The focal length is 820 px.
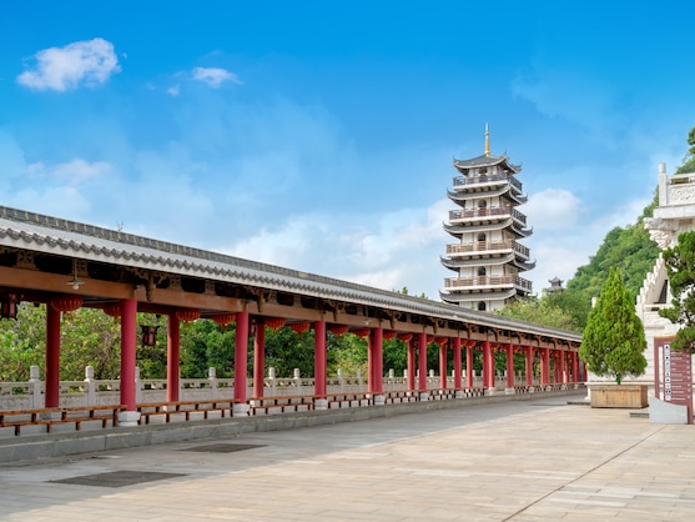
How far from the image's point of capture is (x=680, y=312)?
67.6 feet

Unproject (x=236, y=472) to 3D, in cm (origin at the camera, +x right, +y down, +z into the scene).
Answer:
(-156, 297, 1147)

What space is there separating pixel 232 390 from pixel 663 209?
17527mm

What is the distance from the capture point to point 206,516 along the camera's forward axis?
26.4 ft

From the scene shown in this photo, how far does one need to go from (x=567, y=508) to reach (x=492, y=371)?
102ft

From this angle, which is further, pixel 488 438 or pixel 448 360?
pixel 448 360

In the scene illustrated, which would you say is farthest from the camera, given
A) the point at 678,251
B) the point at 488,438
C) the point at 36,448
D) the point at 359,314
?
the point at 359,314

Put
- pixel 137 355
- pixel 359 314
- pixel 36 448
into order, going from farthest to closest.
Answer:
pixel 137 355 → pixel 359 314 → pixel 36 448

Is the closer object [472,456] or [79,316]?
[472,456]

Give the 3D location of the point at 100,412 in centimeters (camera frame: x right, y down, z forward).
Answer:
(-580, 356, 1916)

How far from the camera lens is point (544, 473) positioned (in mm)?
11404

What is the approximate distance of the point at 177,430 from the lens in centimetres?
1630

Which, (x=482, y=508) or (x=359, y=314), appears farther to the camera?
(x=359, y=314)

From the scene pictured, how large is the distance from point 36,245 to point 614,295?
22280 millimetres

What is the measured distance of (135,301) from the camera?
652 inches

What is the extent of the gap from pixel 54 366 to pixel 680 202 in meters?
23.2

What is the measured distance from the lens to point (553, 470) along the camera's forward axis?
1183cm

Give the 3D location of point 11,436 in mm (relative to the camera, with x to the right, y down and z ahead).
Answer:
(-5703, 2979, 13872)

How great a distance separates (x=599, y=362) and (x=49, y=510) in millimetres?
24751

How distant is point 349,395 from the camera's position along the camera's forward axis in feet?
86.2

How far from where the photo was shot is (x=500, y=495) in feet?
31.1

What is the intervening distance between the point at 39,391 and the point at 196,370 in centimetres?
2204

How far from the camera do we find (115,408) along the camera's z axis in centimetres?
1635
